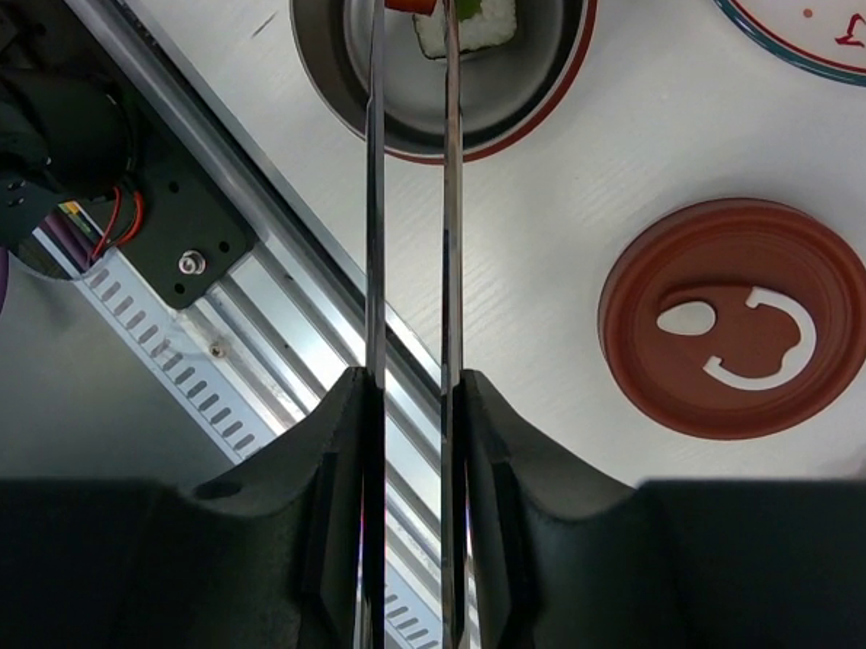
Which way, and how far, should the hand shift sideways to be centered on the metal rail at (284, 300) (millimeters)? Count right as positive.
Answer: -75
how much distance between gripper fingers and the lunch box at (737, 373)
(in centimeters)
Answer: 18.7
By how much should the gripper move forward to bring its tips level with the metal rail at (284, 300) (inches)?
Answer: 5.0
